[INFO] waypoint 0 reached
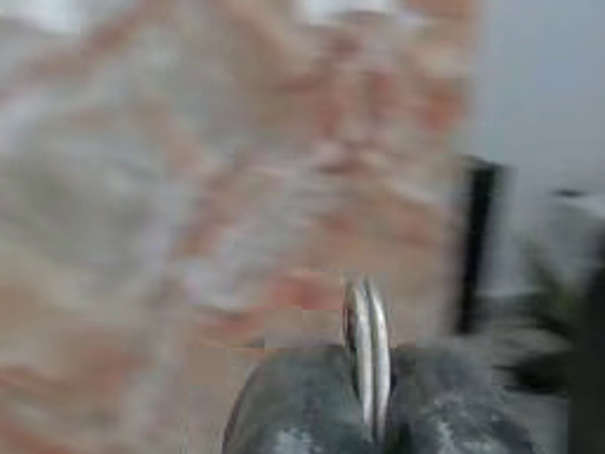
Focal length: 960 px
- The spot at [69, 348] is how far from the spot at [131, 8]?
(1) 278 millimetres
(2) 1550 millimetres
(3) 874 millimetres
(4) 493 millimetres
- 1
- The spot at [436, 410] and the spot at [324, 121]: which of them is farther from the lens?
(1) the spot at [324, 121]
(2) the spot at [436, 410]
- 1
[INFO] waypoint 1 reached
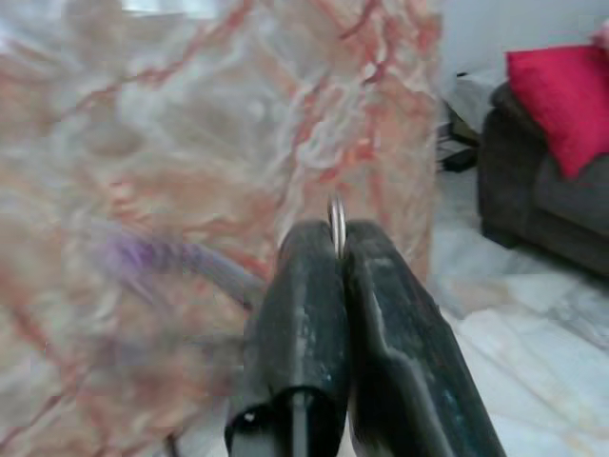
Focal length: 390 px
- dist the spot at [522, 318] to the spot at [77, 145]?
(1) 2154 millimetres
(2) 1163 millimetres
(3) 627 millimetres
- 2
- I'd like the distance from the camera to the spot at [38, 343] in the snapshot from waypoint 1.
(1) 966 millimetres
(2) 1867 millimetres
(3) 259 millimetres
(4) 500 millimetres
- 4
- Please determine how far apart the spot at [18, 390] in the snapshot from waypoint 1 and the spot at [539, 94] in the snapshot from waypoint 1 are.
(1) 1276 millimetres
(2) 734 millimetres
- 1
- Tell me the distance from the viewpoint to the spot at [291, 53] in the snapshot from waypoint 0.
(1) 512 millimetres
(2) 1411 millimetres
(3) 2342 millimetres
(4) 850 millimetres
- 4
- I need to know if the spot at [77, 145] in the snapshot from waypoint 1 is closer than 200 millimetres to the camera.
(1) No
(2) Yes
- 1
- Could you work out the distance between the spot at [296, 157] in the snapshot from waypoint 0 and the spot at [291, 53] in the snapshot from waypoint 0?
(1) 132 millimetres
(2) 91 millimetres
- 2
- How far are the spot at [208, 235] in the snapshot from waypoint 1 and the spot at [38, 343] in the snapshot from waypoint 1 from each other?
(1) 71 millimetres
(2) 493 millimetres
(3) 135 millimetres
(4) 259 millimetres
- 4
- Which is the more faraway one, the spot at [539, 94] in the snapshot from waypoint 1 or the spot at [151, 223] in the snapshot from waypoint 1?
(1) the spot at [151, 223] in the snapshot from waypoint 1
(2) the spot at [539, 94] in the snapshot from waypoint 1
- 2
